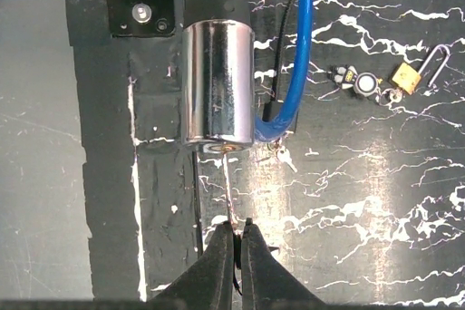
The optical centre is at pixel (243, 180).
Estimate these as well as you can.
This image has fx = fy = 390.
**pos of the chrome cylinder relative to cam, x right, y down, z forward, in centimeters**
(-0.8, -4.0, 12.3)

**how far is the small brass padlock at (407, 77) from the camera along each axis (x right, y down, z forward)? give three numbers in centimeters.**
(19.2, -12.1, 45.8)

